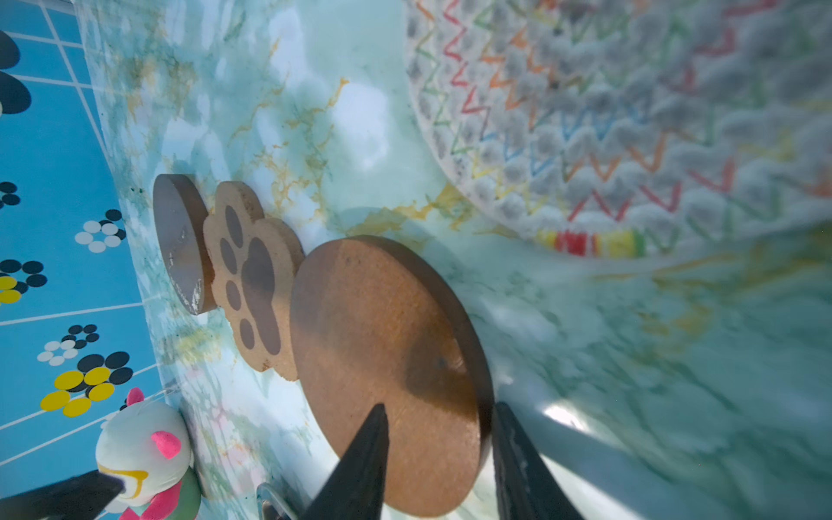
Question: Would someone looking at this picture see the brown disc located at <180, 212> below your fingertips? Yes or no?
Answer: No.

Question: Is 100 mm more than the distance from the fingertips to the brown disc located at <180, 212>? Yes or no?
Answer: No.

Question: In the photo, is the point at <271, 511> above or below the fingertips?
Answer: Below.

